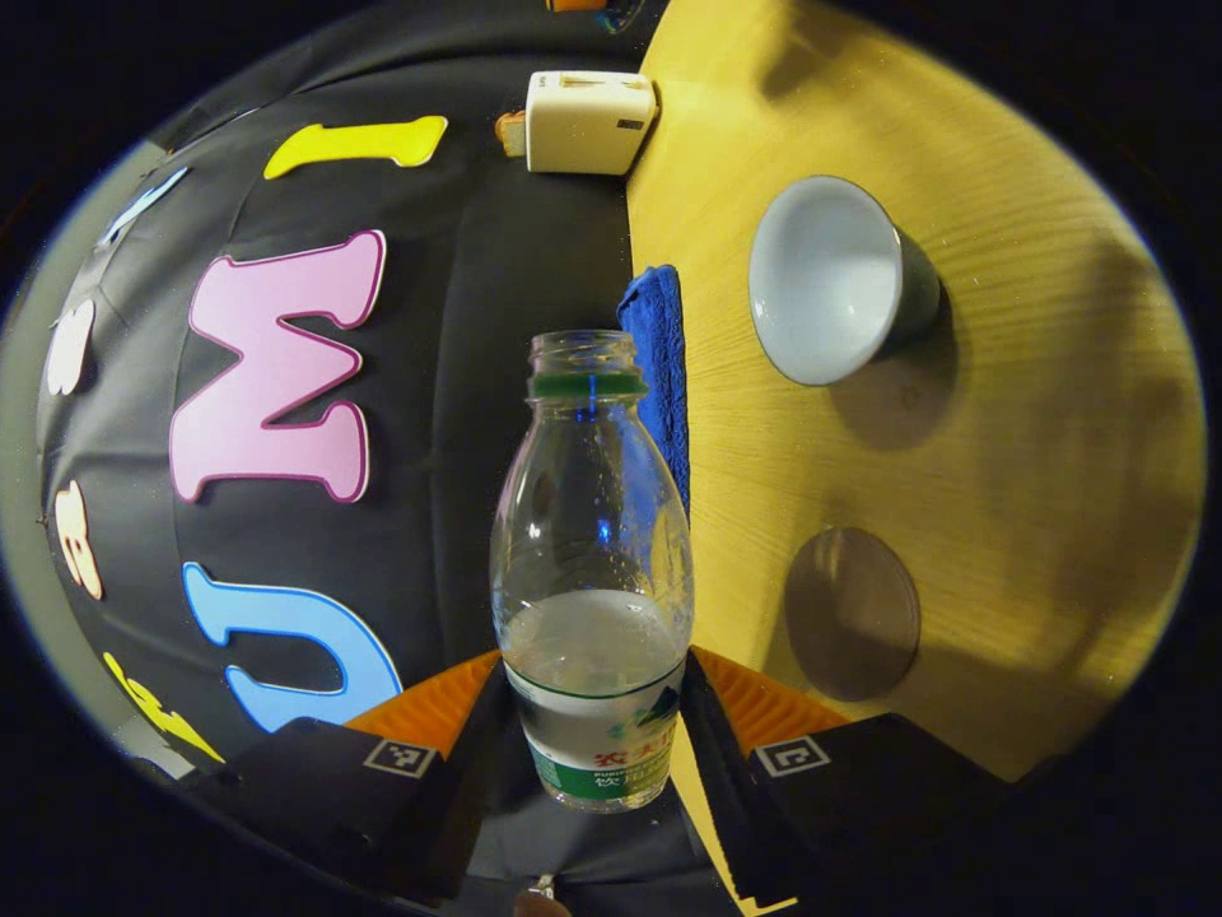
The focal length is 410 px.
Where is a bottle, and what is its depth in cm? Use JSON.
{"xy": [588, 545], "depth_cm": 9.6}
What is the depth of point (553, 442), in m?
0.10
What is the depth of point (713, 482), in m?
0.32
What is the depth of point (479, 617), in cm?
45.1
